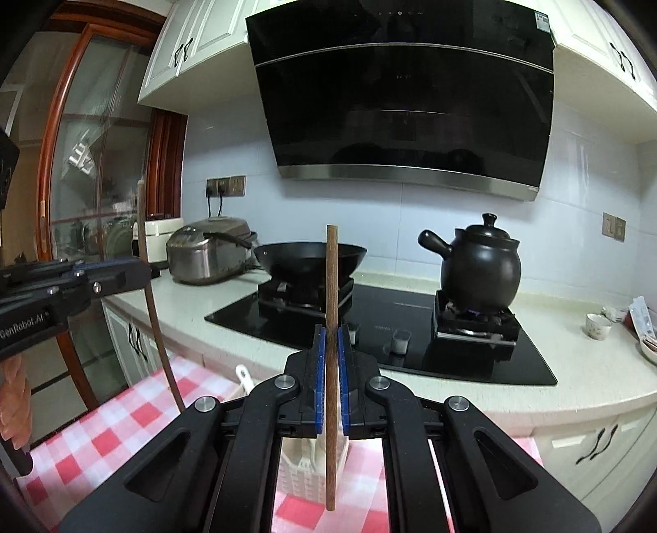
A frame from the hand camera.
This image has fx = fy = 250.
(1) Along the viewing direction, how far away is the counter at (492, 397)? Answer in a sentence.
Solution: The counter at (492, 397) lies at roughly 31.7 cm from the camera.
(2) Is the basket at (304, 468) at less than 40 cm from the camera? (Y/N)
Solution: Y.
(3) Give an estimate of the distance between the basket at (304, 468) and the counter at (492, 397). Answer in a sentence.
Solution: The basket at (304, 468) and the counter at (492, 397) sit about 31.5 cm from each other.
